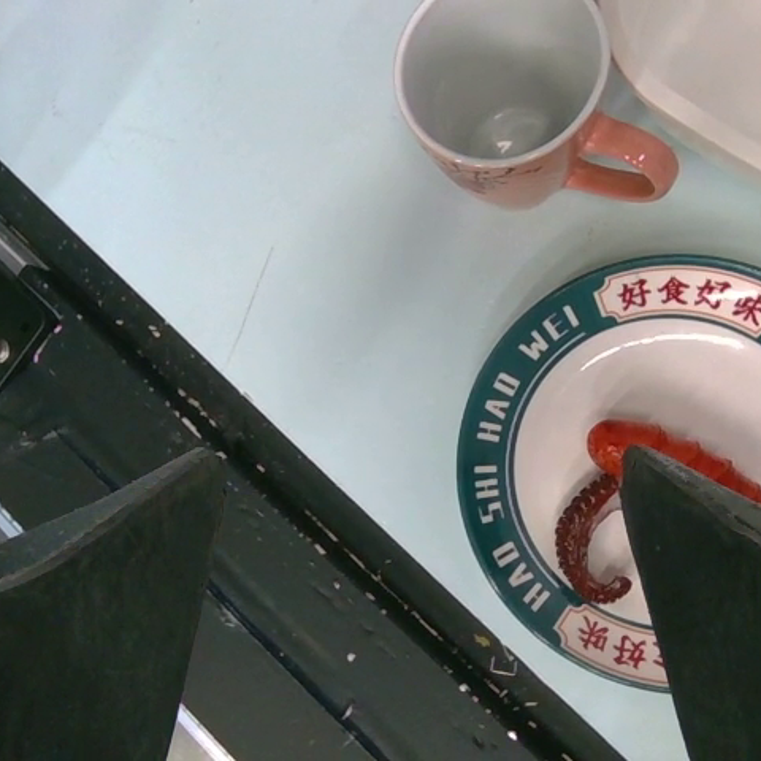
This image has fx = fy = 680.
Would moving right or moving left take the gripper toward the pink-handled mug near (x=503, y=59)? -> right
Pretend the robot grabs the green-rimmed plate near (x=680, y=341) and brings it to the pink-handled mug near (x=503, y=59). Does the gripper carry it left or right in the frame? -> left
Down or up: in the picture, where is the green-rimmed plate near (x=680, y=341) compared with the pink-handled mug near (x=503, y=59)? -> down
